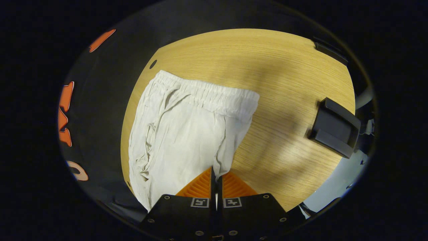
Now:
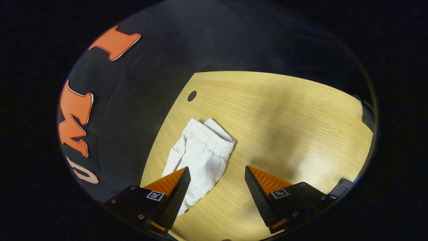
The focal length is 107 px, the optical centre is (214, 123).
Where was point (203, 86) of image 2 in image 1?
[164, 54]
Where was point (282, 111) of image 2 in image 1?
[218, 48]
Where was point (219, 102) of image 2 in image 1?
[171, 60]
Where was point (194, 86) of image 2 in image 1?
[156, 57]
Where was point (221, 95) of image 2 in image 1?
[174, 55]
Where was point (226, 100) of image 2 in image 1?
[177, 56]
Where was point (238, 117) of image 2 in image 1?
[183, 63]
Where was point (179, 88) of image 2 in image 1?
[144, 63]
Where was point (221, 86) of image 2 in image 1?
[175, 49]
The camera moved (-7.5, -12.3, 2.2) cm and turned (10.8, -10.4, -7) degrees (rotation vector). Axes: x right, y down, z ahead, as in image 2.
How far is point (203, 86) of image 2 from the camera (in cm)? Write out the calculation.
Match in image 1: (164, 54)
Lens distortion: too large to triangulate
Depth by eye ≈ 42.6 cm
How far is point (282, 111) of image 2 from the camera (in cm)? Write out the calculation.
Match in image 1: (218, 48)
Lens distortion: too large to triangulate
Depth by eye ≈ 19.2 cm
